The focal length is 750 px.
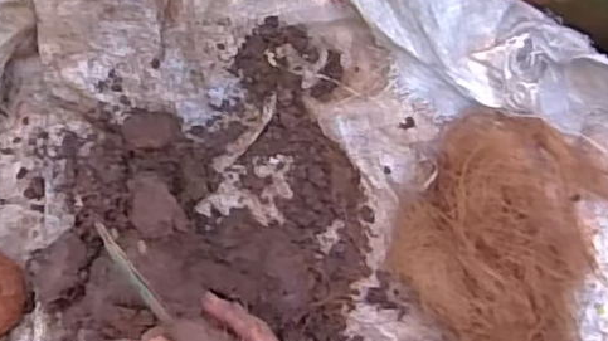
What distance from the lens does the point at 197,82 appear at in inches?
29.30

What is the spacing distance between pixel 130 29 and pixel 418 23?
0.900 feet

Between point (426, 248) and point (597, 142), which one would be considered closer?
point (426, 248)

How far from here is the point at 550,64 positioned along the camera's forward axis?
73.0cm

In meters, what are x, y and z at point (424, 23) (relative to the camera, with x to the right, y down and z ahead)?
(0.110, -0.135, 0.687)

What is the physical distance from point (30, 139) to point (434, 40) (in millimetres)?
404

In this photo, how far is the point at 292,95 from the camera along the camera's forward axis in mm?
730

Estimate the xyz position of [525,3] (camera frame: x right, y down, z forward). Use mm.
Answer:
(208, -158, 712)

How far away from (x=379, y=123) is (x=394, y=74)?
0.054 m

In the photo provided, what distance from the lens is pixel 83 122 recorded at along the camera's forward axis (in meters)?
0.704

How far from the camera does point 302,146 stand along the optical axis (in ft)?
2.349

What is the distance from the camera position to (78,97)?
0.739 metres

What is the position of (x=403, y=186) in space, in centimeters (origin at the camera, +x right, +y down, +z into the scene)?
(9.2, 1.4, 71.5)

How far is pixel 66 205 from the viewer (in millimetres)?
690

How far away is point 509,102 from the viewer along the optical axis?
682 millimetres

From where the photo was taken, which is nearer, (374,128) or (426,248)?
(426,248)

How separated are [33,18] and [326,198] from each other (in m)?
0.324

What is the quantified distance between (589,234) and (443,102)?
0.174m

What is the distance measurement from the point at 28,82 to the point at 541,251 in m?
0.518

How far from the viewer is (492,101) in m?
0.691
